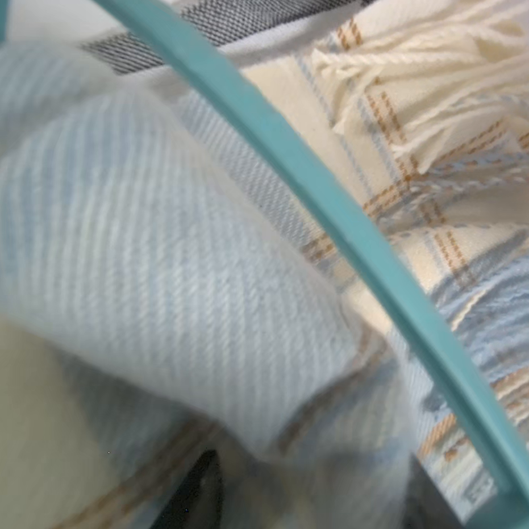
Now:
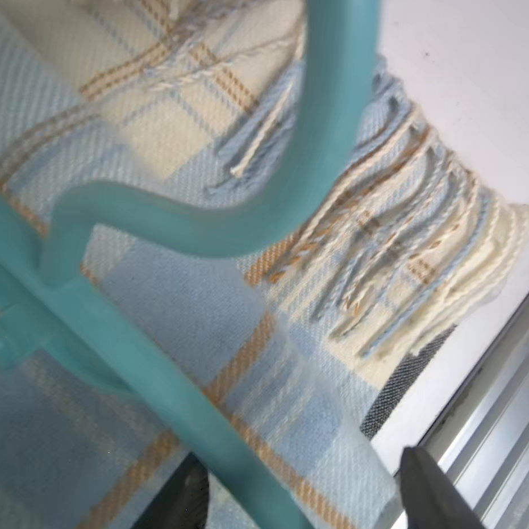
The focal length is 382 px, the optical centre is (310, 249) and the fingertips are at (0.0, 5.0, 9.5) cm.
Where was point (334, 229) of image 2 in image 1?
[509, 415]
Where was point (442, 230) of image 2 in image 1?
out of view
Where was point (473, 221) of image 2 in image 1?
out of view
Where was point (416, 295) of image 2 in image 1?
out of view
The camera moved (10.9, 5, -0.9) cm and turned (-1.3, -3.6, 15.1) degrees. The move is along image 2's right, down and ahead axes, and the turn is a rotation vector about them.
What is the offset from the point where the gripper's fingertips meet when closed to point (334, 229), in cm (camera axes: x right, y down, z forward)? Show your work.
In image 1: (509, 415)
Lens distortion: small
Corrected for the turn = (509, 415) rotated by (1.3, 3.6, -15.1) degrees = (576, 349)
Parallax in x = 576 - 334 = 242 px
Pixels from centre = 576 - 310 = 266 px
Depth = (focal length * move right - pixels from centre * move ahead) / parallax = (382 * 10.9 - 266 * (-0.9)) / 242 = (4163.8 - (-239.4)) / 242 = 4403.2 / 242 = 18.2 cm
Right of the camera = (x - centre x) * depth / focal length = (334 - 310) * 18.2 / 382 = 1.1 cm
Down from the camera = (y - centre y) * depth / focal length = (229 - 249) * 18.2 / 382 = -1.0 cm
Offset = (right, down, depth) - fingertips = (1.1, -1.0, 18.2) - (0.0, 5.0, 9.5) = (1.1, -6.0, 8.7) cm
Would the fingertips close on that exact spot? no
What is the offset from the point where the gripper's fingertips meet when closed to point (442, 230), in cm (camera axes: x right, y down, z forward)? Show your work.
In image 1: out of view, so can't triangulate
Estimated depth: about 18.4 cm
Right of the camera = (x - centre x) * depth / focal length = (442 - 310) * 18.4 / 382 = 6.4 cm
Down from the camera = (y - centre y) * depth / focal length = (230 - 249) * 18.4 / 382 = -0.9 cm
Offset = (right, down, depth) - fingertips = (6.4, -0.9, 18.4) - (0.0, 5.0, 9.5) = (6.4, -5.9, 8.9) cm
Would the fingertips close on that exact spot? no
